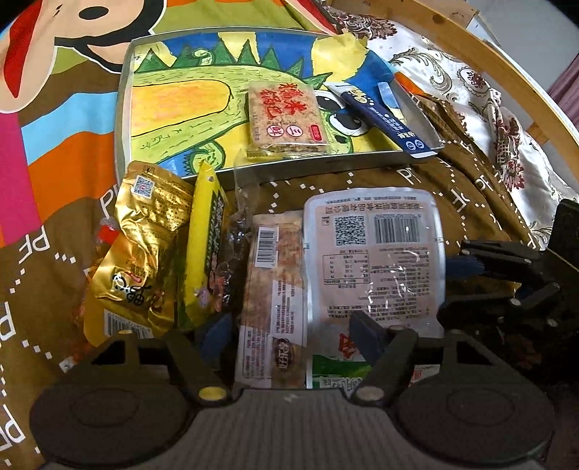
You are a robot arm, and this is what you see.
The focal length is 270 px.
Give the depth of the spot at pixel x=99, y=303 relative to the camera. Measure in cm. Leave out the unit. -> 11.8
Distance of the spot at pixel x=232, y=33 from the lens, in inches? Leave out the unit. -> 11.0
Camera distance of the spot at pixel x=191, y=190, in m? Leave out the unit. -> 0.184
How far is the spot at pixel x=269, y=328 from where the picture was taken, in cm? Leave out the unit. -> 15.2
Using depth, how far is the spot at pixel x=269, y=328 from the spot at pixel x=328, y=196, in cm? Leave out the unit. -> 10.8
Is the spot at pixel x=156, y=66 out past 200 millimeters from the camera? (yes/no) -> yes
